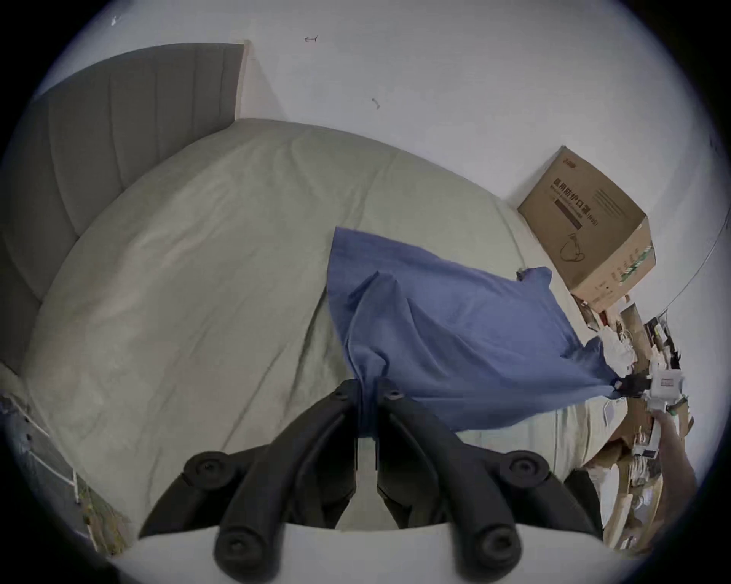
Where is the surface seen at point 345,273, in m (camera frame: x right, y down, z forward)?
(-0.028, -0.027, 0.291)

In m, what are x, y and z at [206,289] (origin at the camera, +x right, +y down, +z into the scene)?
(-0.192, -0.004, 0.216)

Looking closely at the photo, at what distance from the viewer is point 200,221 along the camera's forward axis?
0.879 feet

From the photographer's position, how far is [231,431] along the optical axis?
0.148 meters

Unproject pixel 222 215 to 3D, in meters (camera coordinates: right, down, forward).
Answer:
(-0.233, -0.126, 0.288)

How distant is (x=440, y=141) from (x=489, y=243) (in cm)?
59.2

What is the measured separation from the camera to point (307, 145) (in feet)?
1.797

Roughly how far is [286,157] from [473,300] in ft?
1.778

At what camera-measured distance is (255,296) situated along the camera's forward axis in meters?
0.234

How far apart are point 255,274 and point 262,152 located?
42.6 centimetres

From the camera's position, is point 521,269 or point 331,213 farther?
point 521,269

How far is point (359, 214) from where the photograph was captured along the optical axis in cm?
39.0

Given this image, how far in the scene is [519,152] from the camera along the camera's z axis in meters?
0.736

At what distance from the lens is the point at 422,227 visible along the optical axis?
434 millimetres

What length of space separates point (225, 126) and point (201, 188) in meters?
0.546

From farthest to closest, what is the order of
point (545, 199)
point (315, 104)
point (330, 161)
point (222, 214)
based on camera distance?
point (545, 199), point (315, 104), point (330, 161), point (222, 214)

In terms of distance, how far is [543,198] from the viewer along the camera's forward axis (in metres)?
0.800

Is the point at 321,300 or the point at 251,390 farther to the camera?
the point at 321,300

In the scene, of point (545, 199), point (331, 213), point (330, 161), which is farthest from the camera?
point (545, 199)

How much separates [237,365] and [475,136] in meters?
1.130

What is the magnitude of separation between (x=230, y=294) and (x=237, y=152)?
46.0cm

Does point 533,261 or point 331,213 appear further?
point 533,261

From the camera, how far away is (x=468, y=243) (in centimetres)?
46.7
